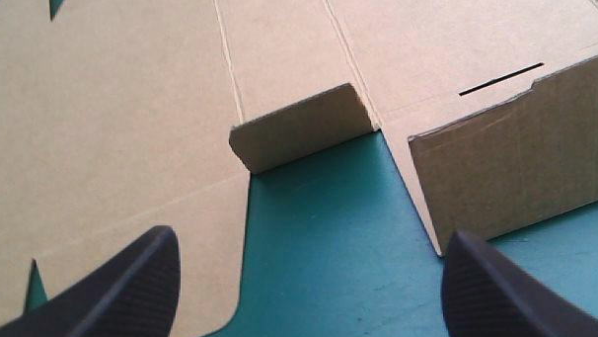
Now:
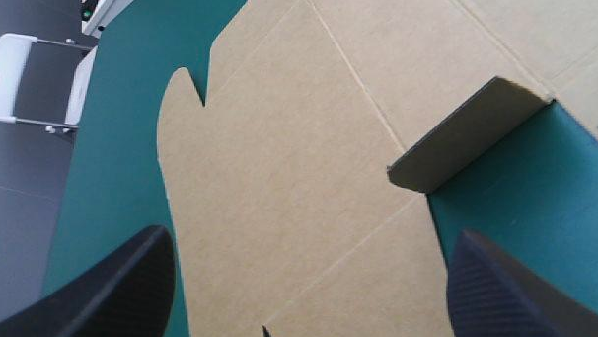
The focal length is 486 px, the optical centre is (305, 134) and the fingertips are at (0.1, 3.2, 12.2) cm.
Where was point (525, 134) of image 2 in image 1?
[349, 149]
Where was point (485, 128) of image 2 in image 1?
[322, 129]
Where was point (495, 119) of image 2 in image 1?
[333, 124]
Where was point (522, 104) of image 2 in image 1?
[357, 120]
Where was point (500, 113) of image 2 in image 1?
[338, 119]
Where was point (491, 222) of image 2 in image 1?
[297, 212]
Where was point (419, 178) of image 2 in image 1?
[252, 153]
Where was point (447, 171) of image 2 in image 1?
[277, 158]
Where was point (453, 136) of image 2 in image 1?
[296, 123]
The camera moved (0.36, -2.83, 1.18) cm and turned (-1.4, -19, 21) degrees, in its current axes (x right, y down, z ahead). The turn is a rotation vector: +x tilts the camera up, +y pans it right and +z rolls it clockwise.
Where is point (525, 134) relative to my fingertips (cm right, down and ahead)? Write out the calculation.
In image 1: (349, 149)
Lens distortion: small
With the camera's turn undone = (349, 149) rotated by (1.4, 19, -21) degrees = (520, 89)
Disparity in y = 89 − 134 = -45 px
Pixels from centre = 89 − 134 = -45 px
Depth = (focal length × move down − pixels from centre × move ahead) / disparity = (486 × (-2.83) − (-45) × 1.18) / (-45) = (-1375.38 − (-53.1)) / (-45) = -1322.28 / (-45) = 29.4 cm
Right of the camera ≈ 13.1 cm
Down from the camera ≈ 0.0 cm
Offset = (right, down, depth) − fingertips = (13.1, 0.0, 29.4) − (0.1, 3.2, 12.2) = (13.0, -3.2, 17.2) cm
Between the fingers? no
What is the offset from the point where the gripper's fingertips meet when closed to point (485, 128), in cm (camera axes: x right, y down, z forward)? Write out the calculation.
In image 1: (322, 129)
Lens distortion: small
With the camera's turn undone = (322, 129) rotated by (1.4, 19, -21) degrees = (482, 80)
Disparity in y = 80 − 128 = -48 px
Pixels from centre = 80 − 134 = -54 px
Depth = (focal length × move down − pixels from centre × move ahead) / disparity = (486 × (-2.83) − (-54) × 1.18) / (-48) = (-1375.38 − (-63.72)) / (-48) = -1311.66 / (-48) = 27.3 cm
Right of the camera = (x − centre x) × depth / focal length = (485 − 305) × 27.3 / 486 = 10.1 cm
Down from the camera = (y − centre y) × depth / focal length = (128 − 134) × 27.3 / 486 = -0.3 cm
Offset = (right, down, depth) − fingertips = (10.1, -0.3, 27.3) − (0.1, 3.2, 12.2) = (10.0, -3.5, 15.1) cm
Between the fingers? no
